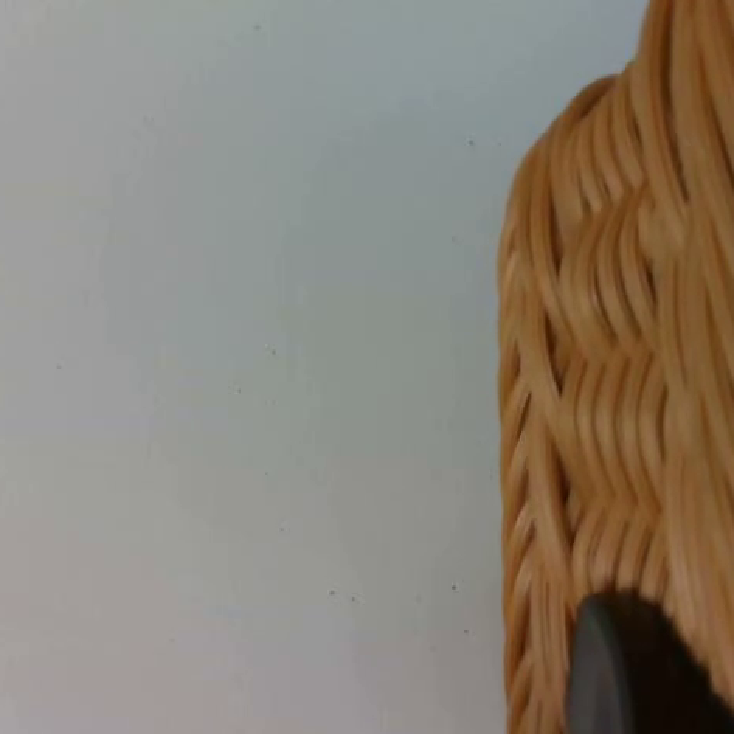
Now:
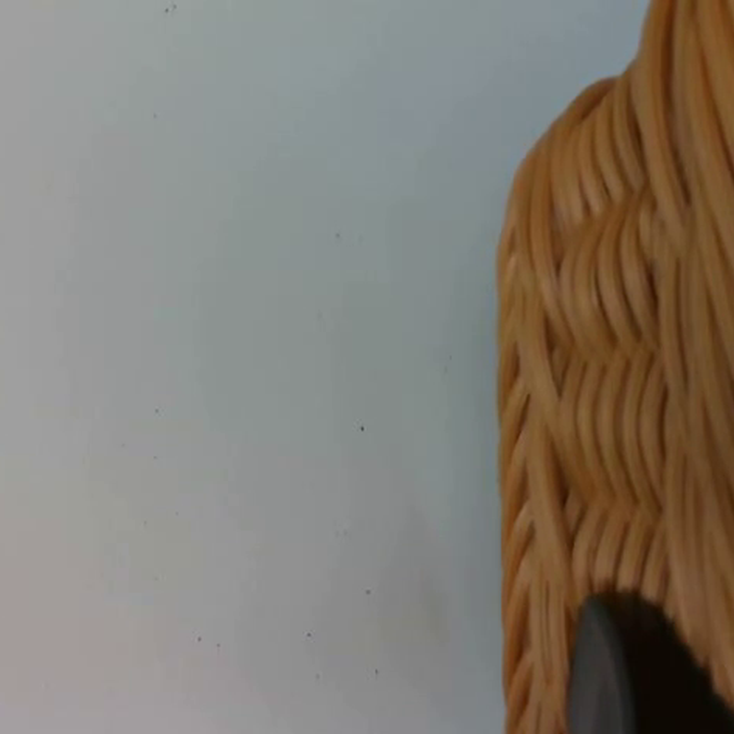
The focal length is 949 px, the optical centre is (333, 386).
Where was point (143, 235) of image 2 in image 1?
[248, 168]
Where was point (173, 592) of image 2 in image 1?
[299, 546]
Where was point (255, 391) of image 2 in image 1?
[379, 329]
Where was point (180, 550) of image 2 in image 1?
[305, 502]
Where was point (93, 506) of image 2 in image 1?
[210, 460]
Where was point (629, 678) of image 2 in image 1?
on the gripper
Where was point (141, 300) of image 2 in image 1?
[250, 238]
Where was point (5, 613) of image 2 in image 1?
[125, 572]
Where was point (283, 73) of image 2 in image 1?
out of view
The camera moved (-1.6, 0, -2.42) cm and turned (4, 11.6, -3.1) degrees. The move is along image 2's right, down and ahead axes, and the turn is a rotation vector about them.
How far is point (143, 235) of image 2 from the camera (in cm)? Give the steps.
In image 1: (248, 168)
Lens distortion: small
Without the rotation = (248, 168) rotated by (-4, -11.6, 3.1) degrees = (61, 220)
Disparity in x = 61 - 143 = -82 px
Pixels from centre = 61 - 333 = -272 px
Depth = (focal length × move right - pixels from centre × move ahead) / disparity = (949 × (-1.6) - (-272) × (-2.42)) / (-82) = (-1518.4 - 658.24) / (-82) = -2176.64 / (-82) = 26.5 cm
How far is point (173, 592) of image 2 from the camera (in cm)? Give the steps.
In image 1: (299, 546)
Lens distortion: small
Without the rotation = (299, 546) rotated by (-4, -11.6, 3.1) degrees = (90, 614)
Disparity in x = 90 - 173 = -83 px
Pixels from centre = 90 - 333 = -243 px
Depth = (focal length × move right - pixels from centre × move ahead) / disparity = (949 × (-1.6) - (-243) × (-2.42)) / (-83) = (-1518.4 - 588.06) / (-83) = -2106.46 / (-83) = 25.4 cm
